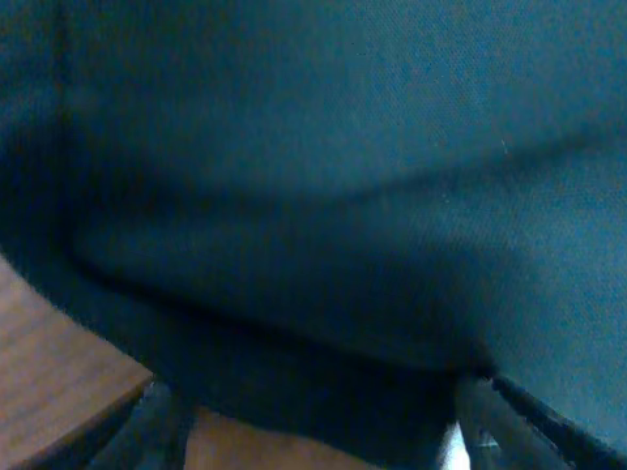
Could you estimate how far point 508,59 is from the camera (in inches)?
3.85

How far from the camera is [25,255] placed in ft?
0.320

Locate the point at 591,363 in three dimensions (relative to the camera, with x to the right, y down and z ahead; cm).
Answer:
(6.3, 2.9, 9.3)

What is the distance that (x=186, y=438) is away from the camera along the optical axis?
0.090 meters

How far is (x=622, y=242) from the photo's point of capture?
9.5 cm

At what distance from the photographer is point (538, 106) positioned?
98mm

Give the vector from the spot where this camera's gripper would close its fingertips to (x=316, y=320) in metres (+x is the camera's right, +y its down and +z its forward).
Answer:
(-0.001, -0.015, 0.000)

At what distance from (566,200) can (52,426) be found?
0.130 m

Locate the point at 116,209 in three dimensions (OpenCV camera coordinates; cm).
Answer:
(-4.5, -0.6, 9.8)

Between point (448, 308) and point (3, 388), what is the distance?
0.105 meters

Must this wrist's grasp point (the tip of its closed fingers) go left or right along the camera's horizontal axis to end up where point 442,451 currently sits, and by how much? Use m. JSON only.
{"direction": "right", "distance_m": 0.026}

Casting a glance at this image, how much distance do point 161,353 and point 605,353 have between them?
0.328 feet

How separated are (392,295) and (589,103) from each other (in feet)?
0.213

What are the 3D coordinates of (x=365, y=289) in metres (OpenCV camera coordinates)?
(0.012, 0.012, 0.096)

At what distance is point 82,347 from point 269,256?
50 mm

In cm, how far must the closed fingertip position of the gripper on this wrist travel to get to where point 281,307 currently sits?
2.0

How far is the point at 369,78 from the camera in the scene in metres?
0.099

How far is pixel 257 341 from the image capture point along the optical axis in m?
0.095

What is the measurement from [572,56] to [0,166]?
0.135 meters

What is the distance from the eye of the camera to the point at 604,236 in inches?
3.76

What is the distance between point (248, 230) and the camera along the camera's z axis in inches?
3.83
